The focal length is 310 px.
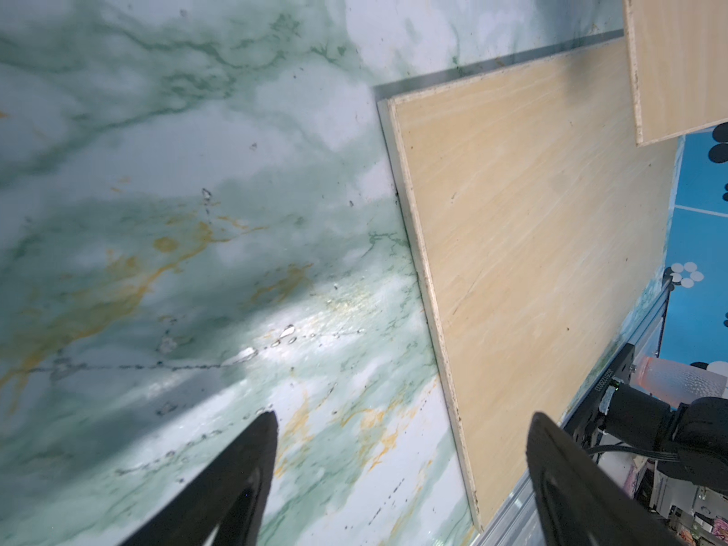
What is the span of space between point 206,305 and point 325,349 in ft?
0.158

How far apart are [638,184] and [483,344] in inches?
10.95

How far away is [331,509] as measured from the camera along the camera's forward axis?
15.3cm

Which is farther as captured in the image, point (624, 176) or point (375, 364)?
point (624, 176)

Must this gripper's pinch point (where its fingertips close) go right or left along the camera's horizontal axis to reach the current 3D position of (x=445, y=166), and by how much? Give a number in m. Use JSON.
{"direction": "right", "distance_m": 0.029}

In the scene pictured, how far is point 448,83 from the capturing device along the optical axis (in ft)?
0.431

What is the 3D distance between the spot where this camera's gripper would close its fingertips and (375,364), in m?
0.051

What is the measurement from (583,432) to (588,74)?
13.93 inches

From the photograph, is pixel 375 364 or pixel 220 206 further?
pixel 375 364

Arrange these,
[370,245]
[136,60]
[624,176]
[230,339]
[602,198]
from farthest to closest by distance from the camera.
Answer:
1. [624,176]
2. [602,198]
3. [370,245]
4. [230,339]
5. [136,60]

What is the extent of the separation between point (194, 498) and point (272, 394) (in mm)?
54

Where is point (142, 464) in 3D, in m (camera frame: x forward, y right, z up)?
(0.104, -0.066, -0.054)

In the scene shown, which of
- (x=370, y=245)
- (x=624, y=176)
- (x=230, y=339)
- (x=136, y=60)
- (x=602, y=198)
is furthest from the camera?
(x=624, y=176)

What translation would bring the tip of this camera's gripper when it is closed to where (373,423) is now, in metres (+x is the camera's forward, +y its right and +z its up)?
(0.059, -0.005, -0.024)

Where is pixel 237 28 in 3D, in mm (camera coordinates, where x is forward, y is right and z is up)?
(89, -36, 66)

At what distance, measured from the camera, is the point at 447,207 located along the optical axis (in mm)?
148

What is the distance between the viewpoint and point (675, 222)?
0.477 metres

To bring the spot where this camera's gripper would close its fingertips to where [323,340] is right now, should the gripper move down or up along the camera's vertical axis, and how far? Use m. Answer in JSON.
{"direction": "up", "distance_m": 0.020}

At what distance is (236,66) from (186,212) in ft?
0.139

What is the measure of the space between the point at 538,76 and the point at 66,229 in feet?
0.701

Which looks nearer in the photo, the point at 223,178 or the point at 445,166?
the point at 223,178

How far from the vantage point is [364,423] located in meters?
0.152

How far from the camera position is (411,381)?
165 millimetres

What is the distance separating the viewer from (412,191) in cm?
13.3

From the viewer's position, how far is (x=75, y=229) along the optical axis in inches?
3.26

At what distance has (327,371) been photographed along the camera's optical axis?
134 millimetres

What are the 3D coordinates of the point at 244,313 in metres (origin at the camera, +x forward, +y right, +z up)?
(0.109, -0.040, -0.013)
